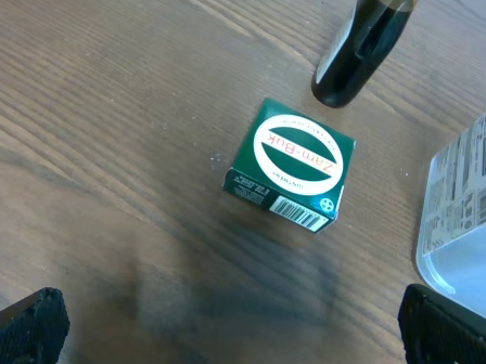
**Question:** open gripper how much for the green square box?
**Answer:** Approximately 63 mm.

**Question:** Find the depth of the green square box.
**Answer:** Approximately 198 mm.

